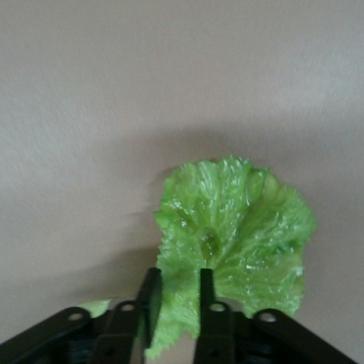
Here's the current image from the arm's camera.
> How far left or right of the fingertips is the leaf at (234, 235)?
From here, 33 mm to the right.
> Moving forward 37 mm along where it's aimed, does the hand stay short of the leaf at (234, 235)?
Nope.
